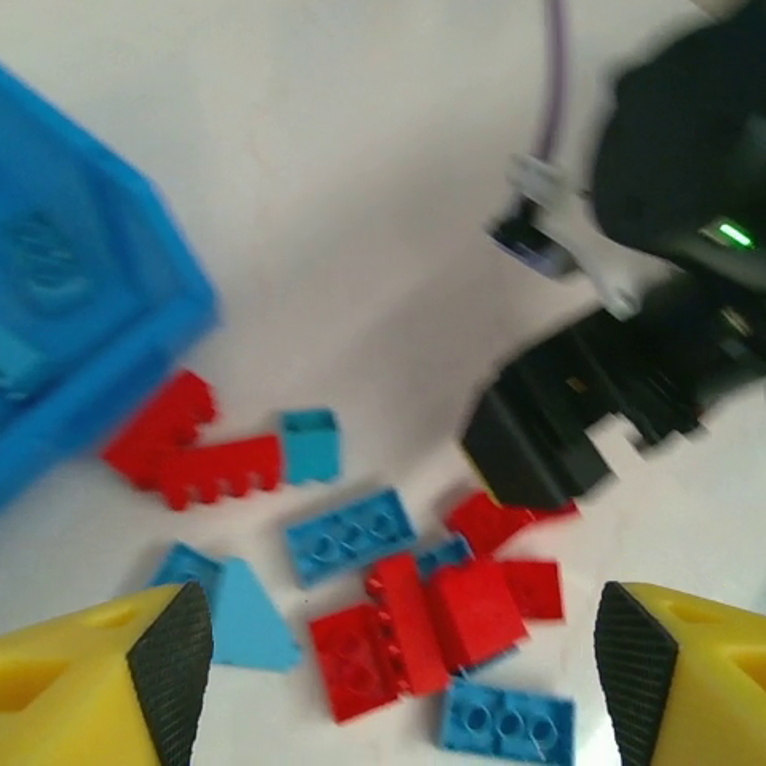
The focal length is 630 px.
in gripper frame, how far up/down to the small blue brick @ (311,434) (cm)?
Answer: The gripper's vertical error to the small blue brick @ (311,434), expressed in its own frame, is 9.9 centimeters down.
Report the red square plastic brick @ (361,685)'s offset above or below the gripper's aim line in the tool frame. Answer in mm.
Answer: The up/down offset of the red square plastic brick @ (361,685) from the tool axis, in the gripper's own frame, is 184 millimeters down.
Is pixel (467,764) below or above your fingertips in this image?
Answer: Pixel (467,764) appears below the fingertips in the image.
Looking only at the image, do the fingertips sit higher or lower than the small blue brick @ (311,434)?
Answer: In the image, the fingertips appear lower than the small blue brick @ (311,434).
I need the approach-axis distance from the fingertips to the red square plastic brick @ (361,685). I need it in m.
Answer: To be level with the red square plastic brick @ (361,685), the gripper must still advance 0.134 meters.
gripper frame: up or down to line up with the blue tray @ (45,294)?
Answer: In the gripper's own frame, the vertical direction toward the blue tray @ (45,294) is down.
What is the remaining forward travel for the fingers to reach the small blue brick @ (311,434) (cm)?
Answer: In the gripper's forward direction, the gap from the tips to the small blue brick @ (311,434) measures 22.1 centimeters.
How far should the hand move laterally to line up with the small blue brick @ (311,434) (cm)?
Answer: The TCP must translate sideways to align with the small blue brick @ (311,434), by 4.6 centimeters left.
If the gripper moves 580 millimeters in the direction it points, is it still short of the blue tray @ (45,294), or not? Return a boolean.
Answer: false
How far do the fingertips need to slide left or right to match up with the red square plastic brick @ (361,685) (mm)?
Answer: Laterally, the red square plastic brick @ (361,685) lies away from the gripper tips by 17 millimeters left.
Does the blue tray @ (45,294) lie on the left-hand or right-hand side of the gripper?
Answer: To grasp the blue tray @ (45,294), the jaws have to slide left.
